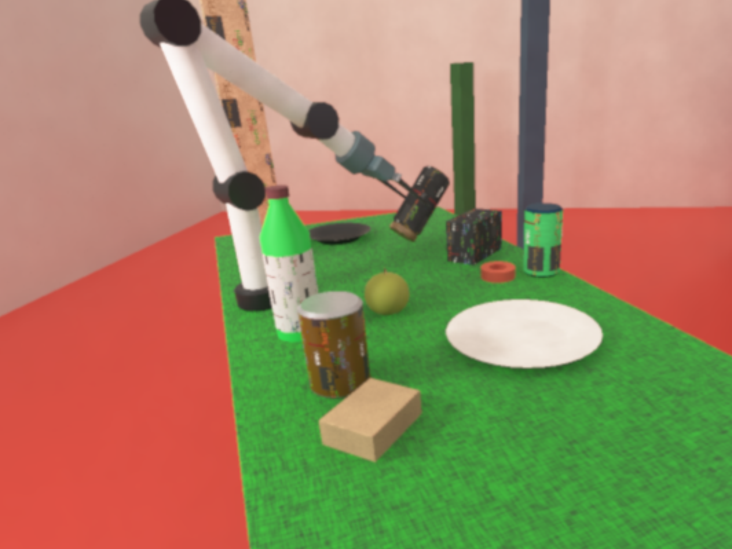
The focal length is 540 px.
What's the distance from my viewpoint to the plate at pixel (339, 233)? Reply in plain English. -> It's 52.4 in away.
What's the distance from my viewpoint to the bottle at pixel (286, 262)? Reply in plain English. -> It's 29.8 in away.
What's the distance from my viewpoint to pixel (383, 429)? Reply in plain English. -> It's 20.7 in away.
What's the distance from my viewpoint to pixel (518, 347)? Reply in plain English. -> It's 27.6 in away.
